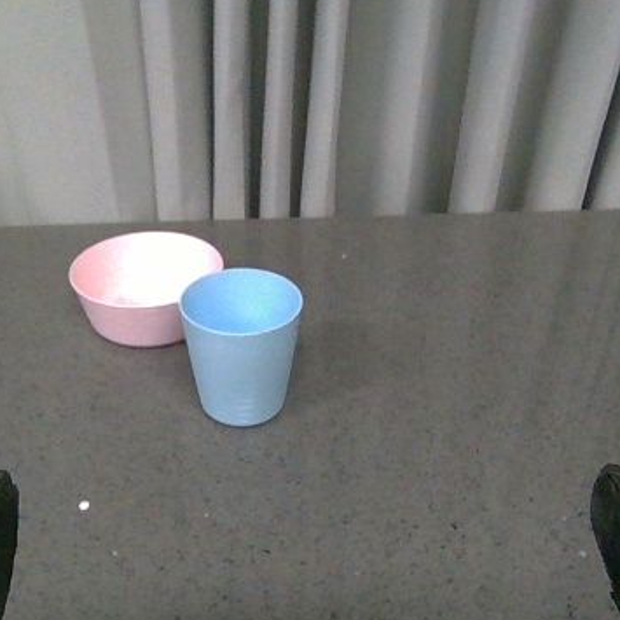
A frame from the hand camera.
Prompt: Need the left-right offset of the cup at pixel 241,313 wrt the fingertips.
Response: 11 millimetres left, approximately.

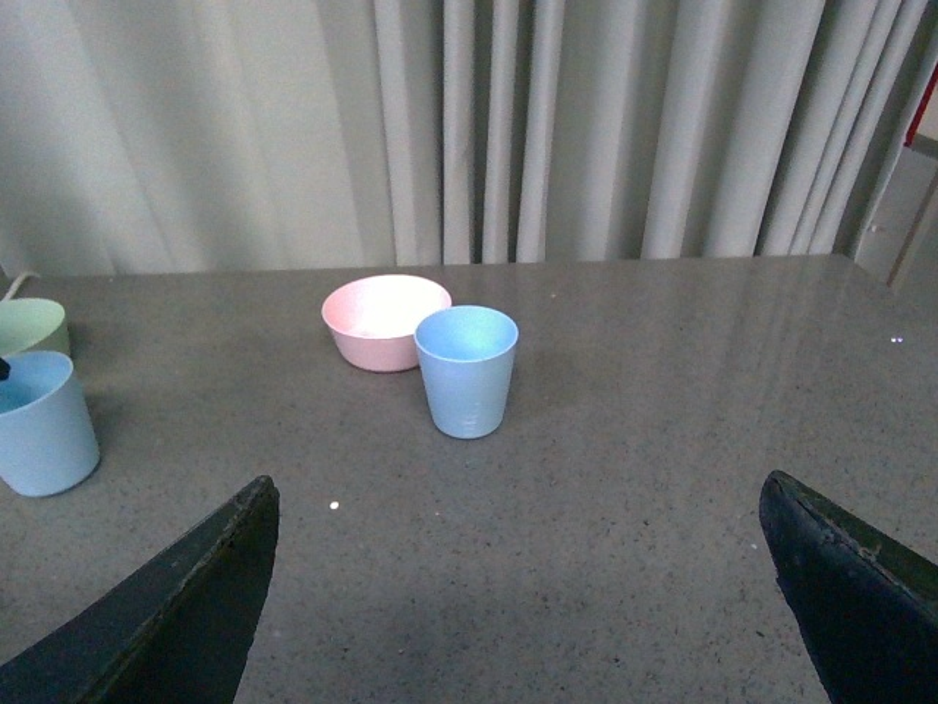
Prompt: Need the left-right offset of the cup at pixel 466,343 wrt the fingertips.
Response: 11 millimetres left, approximately.

